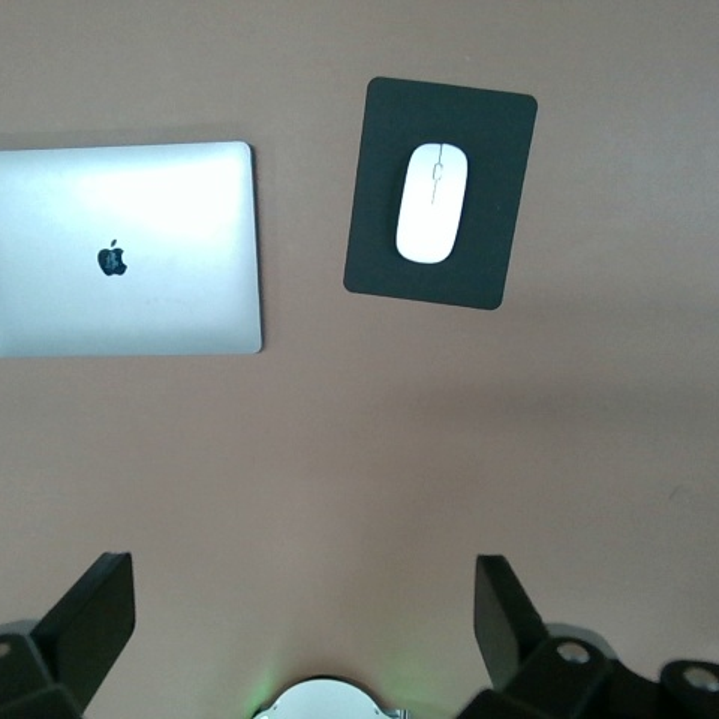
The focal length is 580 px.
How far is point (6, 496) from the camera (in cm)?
67.2
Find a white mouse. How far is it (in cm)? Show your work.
Location: (430, 213)
Edges: (422, 263), (441, 144)
Apparent size = √((441 − 422)² + (263 − 144)²) = 121 px
Actual size ≈ 11.2 cm
Distance = focal length × actual size ÷ apparent size = 580 × 11.2 ÷ 121 = 53.7 cm
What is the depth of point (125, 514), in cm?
67.2
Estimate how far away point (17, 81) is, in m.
0.568
